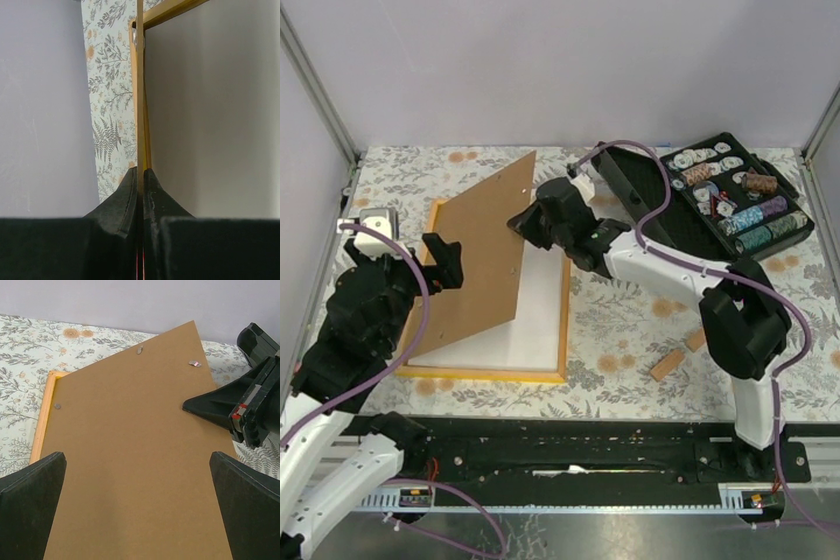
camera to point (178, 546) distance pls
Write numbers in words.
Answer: Ten inches
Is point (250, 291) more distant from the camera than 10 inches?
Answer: Yes
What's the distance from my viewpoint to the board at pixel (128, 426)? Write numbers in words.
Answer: Fifteen inches
